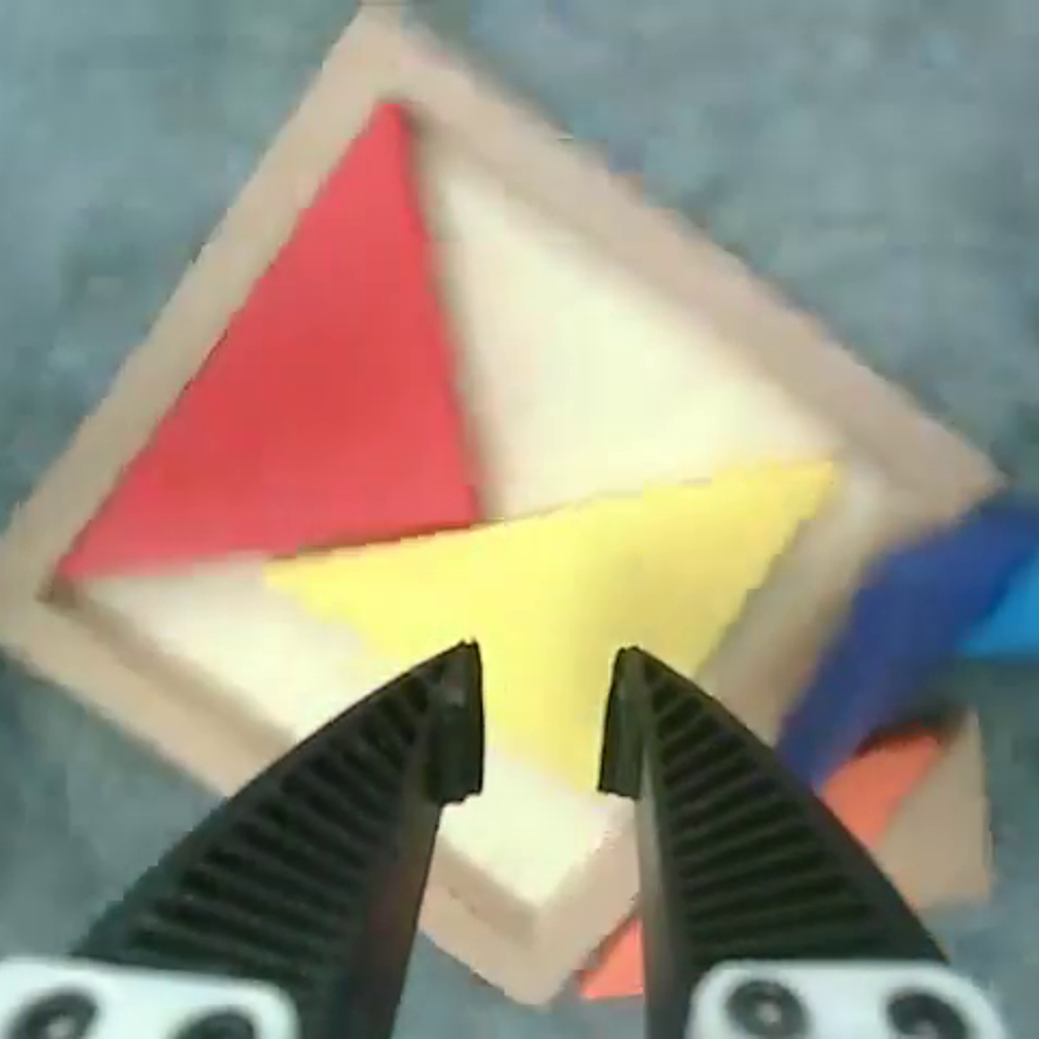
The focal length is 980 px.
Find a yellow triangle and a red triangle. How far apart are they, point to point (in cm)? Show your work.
Yellow triangle: pixel (561, 587), depth ≈ 16.7 cm
Red triangle: pixel (312, 414), depth ≈ 16.1 cm
Gap across the image ≈ 5.0 cm
Depth gap = 16.7 − 16.1 = 0.6 cm
Straight-line distance = √(gap across the image² + depth gap²) = √(5.0² + 0.6²) = 5.0 cm
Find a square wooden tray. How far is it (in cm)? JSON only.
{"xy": [174, 323], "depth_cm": 16.0}
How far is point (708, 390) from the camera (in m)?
0.163
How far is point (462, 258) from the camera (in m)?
0.162
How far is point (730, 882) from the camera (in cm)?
8.8
